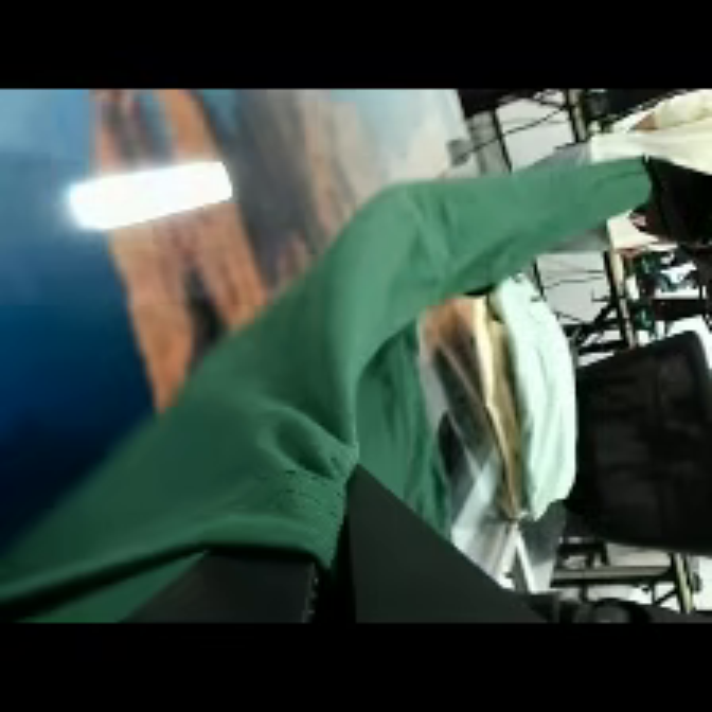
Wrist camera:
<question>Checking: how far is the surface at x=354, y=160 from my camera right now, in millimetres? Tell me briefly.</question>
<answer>The distance from the camera to the surface at x=354, y=160 is 759 millimeters.</answer>
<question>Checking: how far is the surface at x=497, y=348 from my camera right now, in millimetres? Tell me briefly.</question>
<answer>The distance from the camera to the surface at x=497, y=348 is 998 millimeters.</answer>
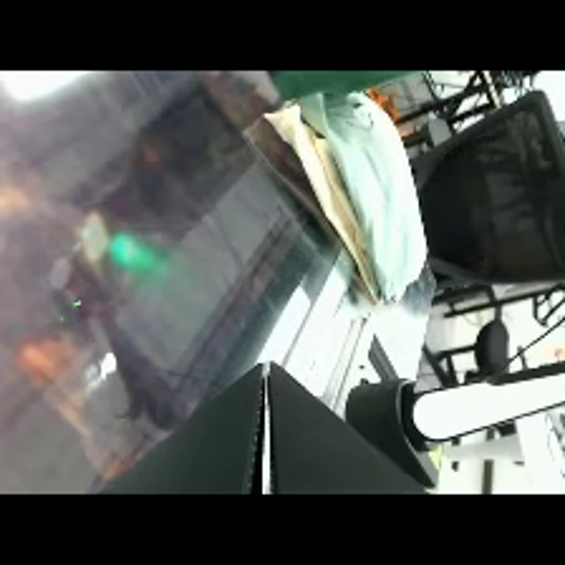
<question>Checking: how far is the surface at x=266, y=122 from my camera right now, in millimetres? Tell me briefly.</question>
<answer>The distance from the camera to the surface at x=266, y=122 is 796 millimeters.</answer>
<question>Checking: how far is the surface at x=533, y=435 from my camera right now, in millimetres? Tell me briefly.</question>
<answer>The distance from the camera to the surface at x=533, y=435 is 1581 millimeters.</answer>
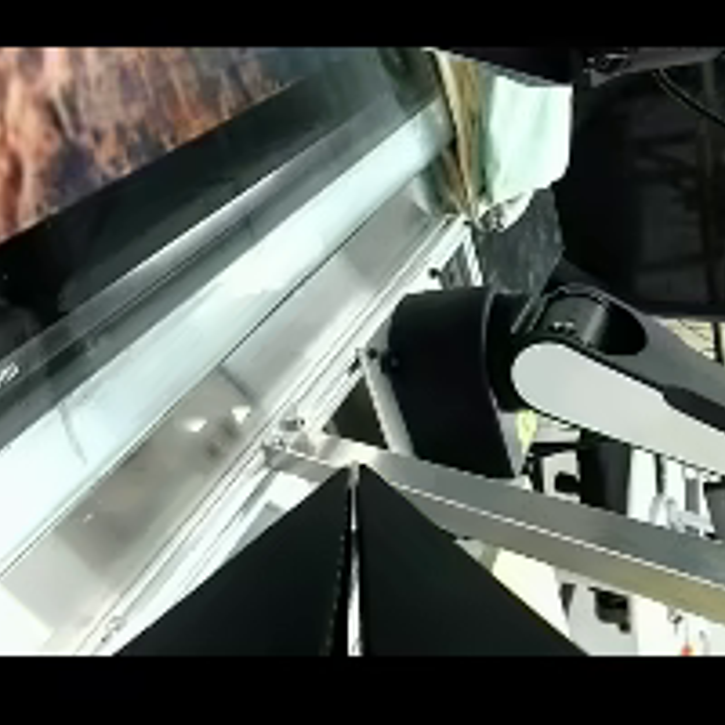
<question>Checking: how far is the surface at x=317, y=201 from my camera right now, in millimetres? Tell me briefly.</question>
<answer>The distance from the camera to the surface at x=317, y=201 is 572 millimeters.</answer>
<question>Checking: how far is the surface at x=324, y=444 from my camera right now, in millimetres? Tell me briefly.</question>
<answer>The distance from the camera to the surface at x=324, y=444 is 485 millimeters.</answer>
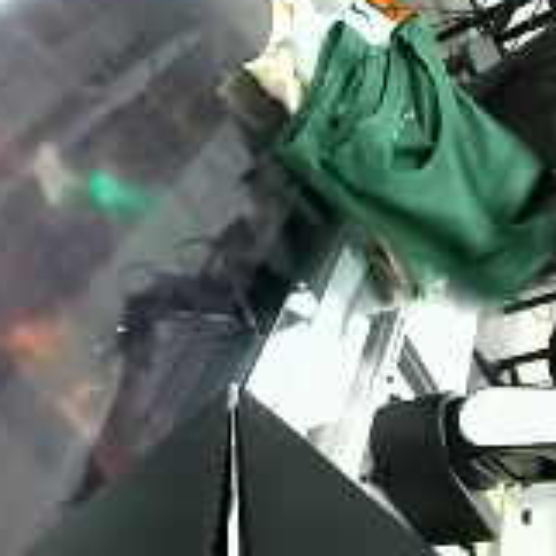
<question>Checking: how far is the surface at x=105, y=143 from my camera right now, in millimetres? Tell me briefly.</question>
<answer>The distance from the camera to the surface at x=105, y=143 is 597 millimeters.</answer>
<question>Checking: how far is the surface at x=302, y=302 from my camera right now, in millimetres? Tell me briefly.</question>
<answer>The distance from the camera to the surface at x=302, y=302 is 769 millimeters.</answer>
